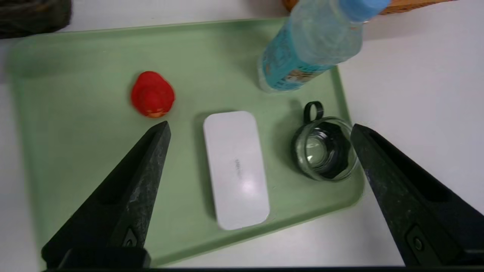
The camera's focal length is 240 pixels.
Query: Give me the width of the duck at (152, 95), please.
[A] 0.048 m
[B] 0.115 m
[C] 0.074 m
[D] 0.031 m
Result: [A]
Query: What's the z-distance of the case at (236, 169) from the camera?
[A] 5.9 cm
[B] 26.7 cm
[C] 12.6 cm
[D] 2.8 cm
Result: [B]
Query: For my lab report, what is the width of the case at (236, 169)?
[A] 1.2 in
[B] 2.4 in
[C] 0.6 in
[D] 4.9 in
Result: [B]
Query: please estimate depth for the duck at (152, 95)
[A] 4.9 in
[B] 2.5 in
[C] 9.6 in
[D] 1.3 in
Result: [C]
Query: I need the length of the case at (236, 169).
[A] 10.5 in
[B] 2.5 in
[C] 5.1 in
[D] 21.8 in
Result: [C]
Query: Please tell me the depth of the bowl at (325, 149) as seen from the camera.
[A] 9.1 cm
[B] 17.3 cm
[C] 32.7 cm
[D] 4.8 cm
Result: [C]
